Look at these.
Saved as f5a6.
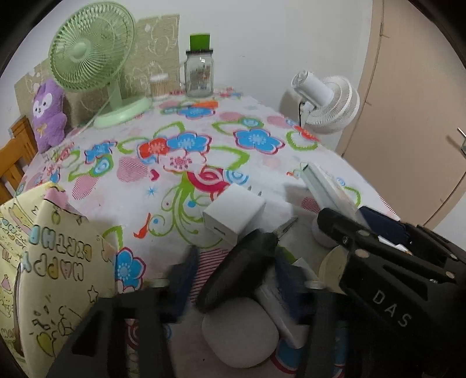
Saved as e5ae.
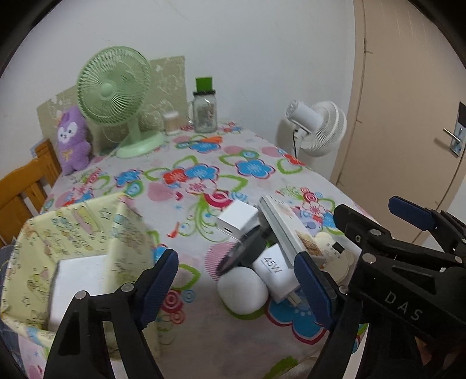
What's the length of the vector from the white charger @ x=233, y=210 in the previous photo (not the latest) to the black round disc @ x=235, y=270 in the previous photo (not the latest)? That's roughly 0.060 meters.
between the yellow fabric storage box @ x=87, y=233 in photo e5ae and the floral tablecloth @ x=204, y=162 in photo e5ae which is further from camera The floral tablecloth is more distant.
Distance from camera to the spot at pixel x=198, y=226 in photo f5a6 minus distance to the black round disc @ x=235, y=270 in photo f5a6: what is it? 0.065 meters.
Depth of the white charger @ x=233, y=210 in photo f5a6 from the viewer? It's about 0.152 meters away.
